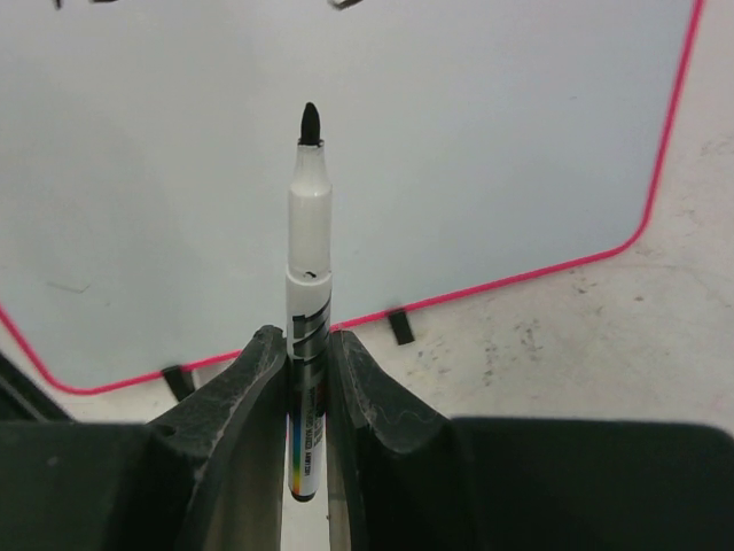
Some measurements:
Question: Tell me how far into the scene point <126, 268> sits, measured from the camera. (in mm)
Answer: 273 millimeters.

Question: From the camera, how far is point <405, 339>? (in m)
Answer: I'd estimate 0.355 meters.

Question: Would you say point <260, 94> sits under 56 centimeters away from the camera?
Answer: Yep.

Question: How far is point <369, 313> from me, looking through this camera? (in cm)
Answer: The depth is 34.5 centimeters.

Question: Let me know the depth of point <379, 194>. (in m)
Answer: 0.292 meters from the camera.

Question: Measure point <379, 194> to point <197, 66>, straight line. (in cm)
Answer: About 12.0 centimeters, straight-line.

